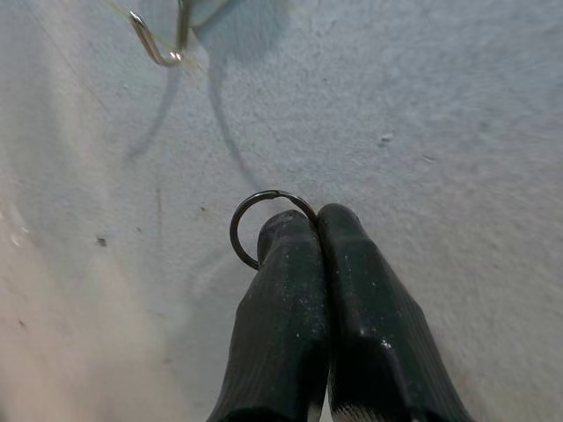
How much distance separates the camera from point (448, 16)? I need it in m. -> 0.076 metres
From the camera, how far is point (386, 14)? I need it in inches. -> 3.3 inches
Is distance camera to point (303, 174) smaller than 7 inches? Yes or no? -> yes
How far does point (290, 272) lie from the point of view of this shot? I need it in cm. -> 6.7 centimetres
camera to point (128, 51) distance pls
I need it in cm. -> 13.4 centimetres
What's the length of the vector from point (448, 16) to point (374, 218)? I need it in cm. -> 5.1 centimetres
